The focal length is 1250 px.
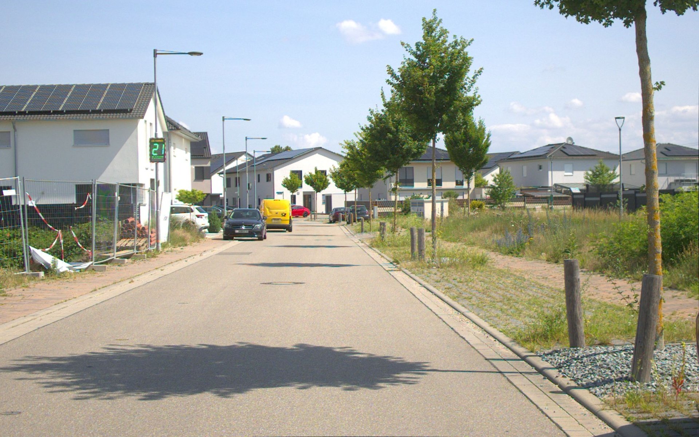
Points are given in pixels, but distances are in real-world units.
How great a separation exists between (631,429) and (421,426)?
136cm

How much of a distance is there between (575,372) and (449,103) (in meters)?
20.3

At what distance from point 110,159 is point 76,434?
50193mm

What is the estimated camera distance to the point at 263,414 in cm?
876

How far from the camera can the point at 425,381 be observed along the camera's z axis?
10.3 meters

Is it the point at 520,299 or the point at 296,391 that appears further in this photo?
the point at 520,299

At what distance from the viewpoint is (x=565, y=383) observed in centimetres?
1007

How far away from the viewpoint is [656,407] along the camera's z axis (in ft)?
28.0

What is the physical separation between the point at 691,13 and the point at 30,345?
7.18 m

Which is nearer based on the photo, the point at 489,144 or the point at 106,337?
the point at 106,337

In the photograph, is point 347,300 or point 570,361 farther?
point 347,300

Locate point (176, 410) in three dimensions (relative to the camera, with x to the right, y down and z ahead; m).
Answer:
(-1.22, 1.40, 8.92)

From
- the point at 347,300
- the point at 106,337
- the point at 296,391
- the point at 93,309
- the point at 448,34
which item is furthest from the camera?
the point at 448,34

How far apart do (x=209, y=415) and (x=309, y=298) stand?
10611mm

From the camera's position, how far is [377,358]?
1177 cm

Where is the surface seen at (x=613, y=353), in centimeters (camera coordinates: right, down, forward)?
(232, 121, 1085)

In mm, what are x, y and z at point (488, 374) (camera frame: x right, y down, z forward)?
(1214, 1372, 10760)

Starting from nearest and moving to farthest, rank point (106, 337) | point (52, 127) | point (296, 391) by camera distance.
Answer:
point (296, 391)
point (106, 337)
point (52, 127)

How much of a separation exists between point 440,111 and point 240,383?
68.7 ft

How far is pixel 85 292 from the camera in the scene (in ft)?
66.8

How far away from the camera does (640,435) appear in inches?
308

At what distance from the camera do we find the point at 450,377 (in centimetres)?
1051

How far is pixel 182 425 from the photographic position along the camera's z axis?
8274 millimetres
